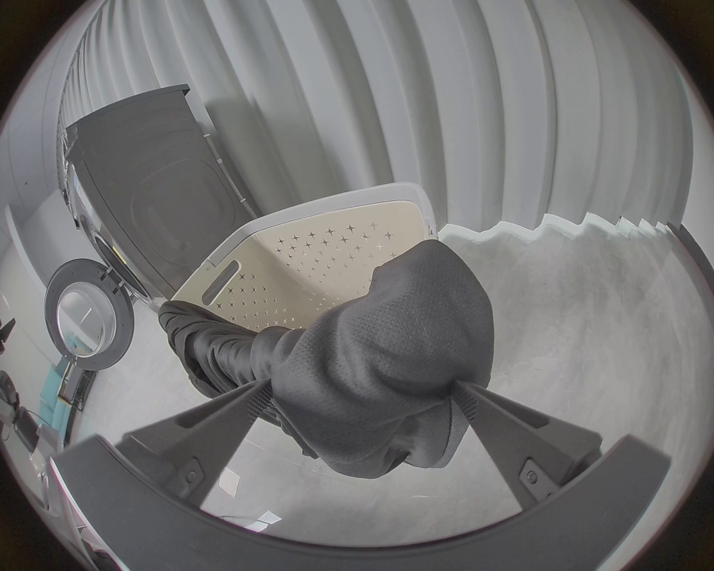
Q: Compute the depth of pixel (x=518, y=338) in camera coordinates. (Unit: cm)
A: 36.2 cm or so.
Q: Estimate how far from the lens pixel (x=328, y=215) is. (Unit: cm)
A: About 31.1 cm from the camera.
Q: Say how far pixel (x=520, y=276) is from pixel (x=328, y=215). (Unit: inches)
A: My estimate is 22.3 in.
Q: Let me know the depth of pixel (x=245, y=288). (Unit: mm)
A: Its depth is about 376 mm.
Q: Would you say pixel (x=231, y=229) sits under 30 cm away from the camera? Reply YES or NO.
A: NO
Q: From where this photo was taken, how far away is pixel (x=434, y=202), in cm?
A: That's 60.5 cm.
